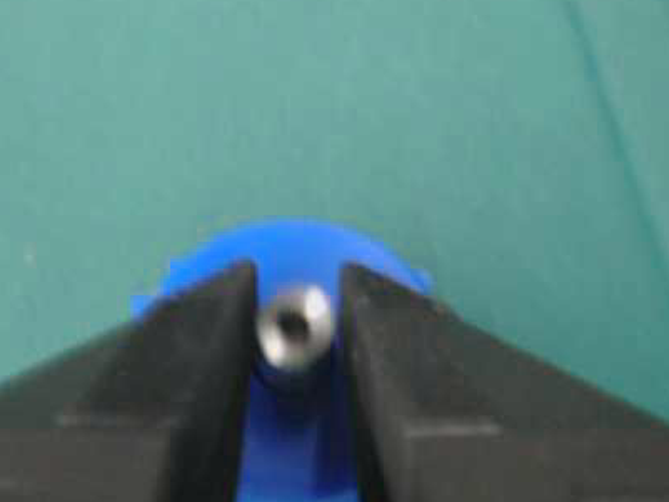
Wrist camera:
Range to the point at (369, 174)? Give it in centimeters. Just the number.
23.7
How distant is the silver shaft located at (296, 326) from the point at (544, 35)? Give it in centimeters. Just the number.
14.2
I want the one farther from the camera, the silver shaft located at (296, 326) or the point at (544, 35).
point at (544, 35)
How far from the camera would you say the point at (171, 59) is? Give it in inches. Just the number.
9.9
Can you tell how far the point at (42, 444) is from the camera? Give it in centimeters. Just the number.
9.1
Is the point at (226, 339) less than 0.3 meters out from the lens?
Yes
